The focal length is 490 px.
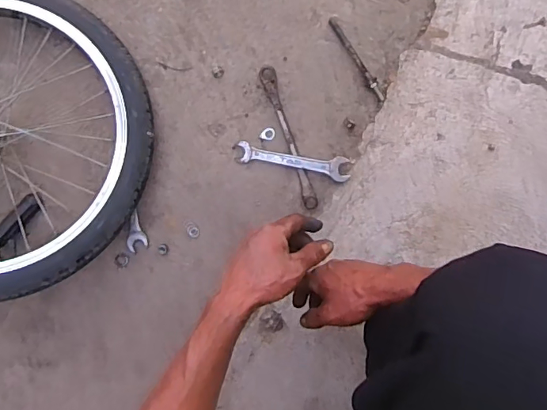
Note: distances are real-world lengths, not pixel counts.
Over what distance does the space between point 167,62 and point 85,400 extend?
1.821ft

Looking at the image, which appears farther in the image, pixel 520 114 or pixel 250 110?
pixel 250 110

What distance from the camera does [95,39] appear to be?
734mm

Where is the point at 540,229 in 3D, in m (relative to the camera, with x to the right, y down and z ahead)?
(0.352, 0.033, 0.660)

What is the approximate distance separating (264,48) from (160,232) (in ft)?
1.096

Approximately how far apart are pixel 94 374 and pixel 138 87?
46.5 centimetres

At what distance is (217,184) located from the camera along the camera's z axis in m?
0.769

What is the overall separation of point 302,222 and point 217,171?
0.794 feet

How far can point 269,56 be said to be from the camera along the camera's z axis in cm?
75.9

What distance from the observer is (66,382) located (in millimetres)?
786

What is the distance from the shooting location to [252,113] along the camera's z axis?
76.5 centimetres

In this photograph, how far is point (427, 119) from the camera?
28.35 inches

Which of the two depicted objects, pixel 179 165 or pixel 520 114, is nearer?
pixel 520 114

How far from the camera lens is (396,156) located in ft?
2.374

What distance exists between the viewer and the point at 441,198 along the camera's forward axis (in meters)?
0.689

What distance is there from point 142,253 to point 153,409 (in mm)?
338

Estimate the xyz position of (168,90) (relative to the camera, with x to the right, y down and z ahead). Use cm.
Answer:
(-16.9, -18.3, 76.9)

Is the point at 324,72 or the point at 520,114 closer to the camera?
the point at 520,114

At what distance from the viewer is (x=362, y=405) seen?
0.366m

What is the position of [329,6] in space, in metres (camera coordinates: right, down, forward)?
(0.086, -0.305, 0.752)

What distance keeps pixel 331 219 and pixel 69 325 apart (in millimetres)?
460
